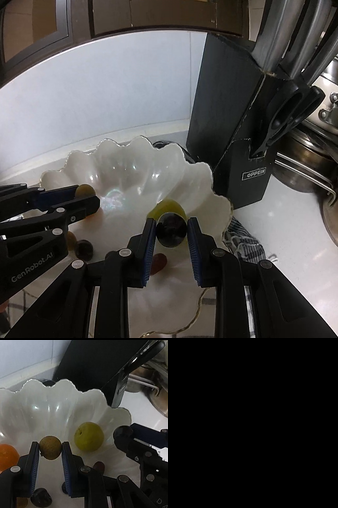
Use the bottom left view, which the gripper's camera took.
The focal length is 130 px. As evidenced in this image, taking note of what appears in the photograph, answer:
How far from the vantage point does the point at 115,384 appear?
0.212 m

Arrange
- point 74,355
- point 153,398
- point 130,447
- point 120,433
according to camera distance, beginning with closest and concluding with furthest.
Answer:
1. point 130,447
2. point 120,433
3. point 74,355
4. point 153,398

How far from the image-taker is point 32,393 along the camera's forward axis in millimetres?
204

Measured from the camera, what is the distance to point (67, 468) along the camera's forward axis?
86 mm

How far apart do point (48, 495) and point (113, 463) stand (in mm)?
113

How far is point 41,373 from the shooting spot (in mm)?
268

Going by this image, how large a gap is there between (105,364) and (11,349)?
0.175 metres

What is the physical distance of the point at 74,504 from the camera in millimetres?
161

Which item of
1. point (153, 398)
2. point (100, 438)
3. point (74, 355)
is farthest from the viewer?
point (153, 398)

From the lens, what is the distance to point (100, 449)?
0.718ft

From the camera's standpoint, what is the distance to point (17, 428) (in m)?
0.194

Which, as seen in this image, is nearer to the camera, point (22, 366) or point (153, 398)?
point (22, 366)

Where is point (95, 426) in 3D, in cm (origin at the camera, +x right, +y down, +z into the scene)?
(1.9, 0.3, 19.8)

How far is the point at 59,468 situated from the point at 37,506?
70mm

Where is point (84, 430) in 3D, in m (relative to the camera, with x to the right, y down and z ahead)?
(0.001, 0.010, 0.193)

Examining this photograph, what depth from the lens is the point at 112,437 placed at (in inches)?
8.61

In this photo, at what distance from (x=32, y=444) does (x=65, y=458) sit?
0.035 meters

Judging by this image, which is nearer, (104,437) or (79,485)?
(79,485)

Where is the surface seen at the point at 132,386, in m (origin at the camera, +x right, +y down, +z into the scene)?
(0.152, -0.109, 0.358)

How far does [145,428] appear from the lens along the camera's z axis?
0.145 meters

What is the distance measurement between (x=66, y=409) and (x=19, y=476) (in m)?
0.173

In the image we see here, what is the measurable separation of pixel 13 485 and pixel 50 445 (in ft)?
0.180
